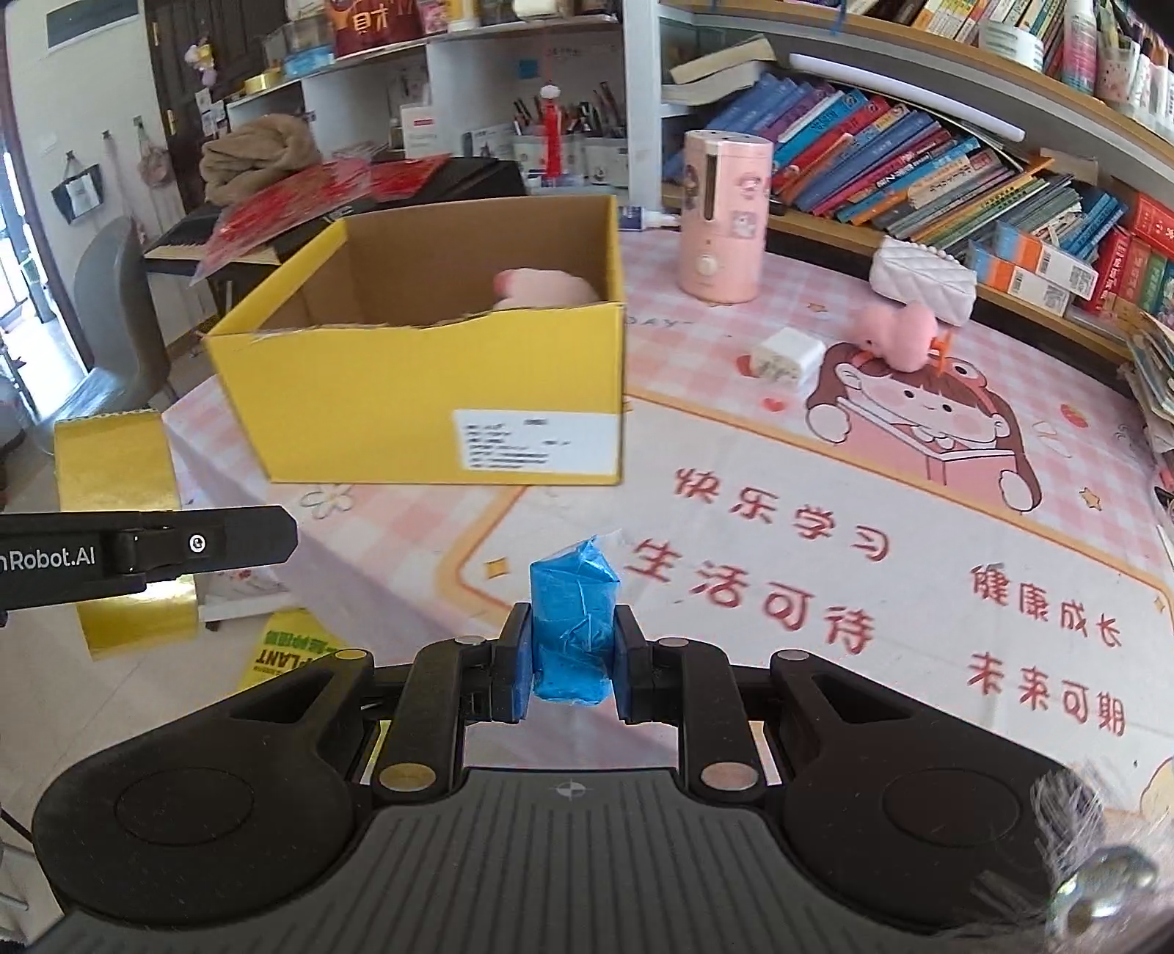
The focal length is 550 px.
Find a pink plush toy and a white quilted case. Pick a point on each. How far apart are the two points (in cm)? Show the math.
Pink plush toy: pixel (519, 286), depth: about 36.7 cm
White quilted case: pixel (907, 273), depth: about 47.2 cm
Difference across the image: about 40.8 cm
Depth difference = 47.2 - 36.7 = 10.5 cm
Total distance = sqrt(difference across the image^2 + depth difference^2) = sqrt(40.8^2 + 10.5^2) = 42.1 cm
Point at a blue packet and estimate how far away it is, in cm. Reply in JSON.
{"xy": [572, 584], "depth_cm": 12.4}
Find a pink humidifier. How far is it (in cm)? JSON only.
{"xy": [727, 166], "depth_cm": 40.4}
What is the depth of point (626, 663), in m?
0.099
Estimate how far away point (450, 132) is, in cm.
82.9
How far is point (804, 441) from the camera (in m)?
0.350
